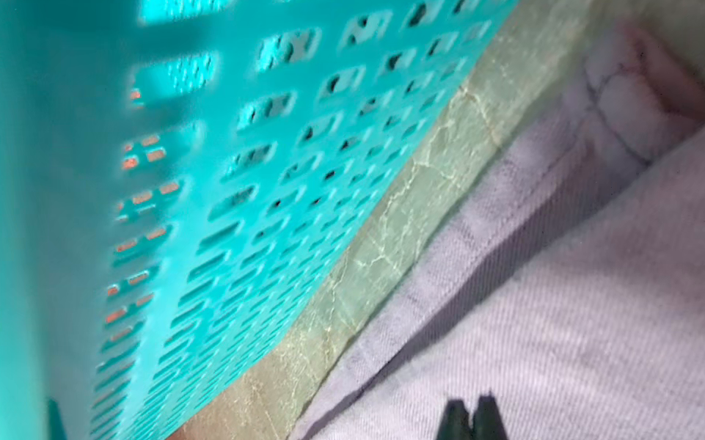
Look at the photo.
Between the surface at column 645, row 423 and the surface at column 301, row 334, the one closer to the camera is the surface at column 645, row 423.
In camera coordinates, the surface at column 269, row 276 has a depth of 16.6 cm.
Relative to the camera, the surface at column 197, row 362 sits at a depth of 17.6 cm.
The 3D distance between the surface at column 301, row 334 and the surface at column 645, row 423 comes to 17.2 cm.
